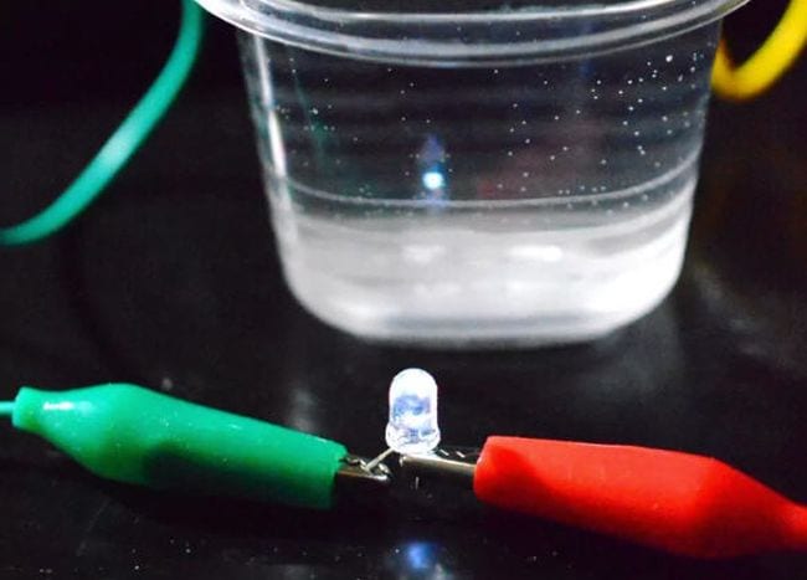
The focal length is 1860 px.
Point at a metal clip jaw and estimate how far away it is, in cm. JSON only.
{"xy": [442, 465], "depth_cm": 19.5}
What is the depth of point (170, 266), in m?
0.237
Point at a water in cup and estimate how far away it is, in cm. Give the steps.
Location: (479, 189)
Edges: (267, 189), (692, 185)
Size in pixels = sqrt((692 - 267)^2 + (189 - 185)^2) = 425 px
Real size ≈ 5.0 cm
Distance from the camera = focal length * real size / size in pixels = 1860 * 5.0 / 425 = 21.9 cm
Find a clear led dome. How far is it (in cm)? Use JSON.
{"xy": [412, 412], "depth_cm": 19.5}
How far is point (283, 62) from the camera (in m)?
0.213
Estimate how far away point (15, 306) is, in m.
0.230
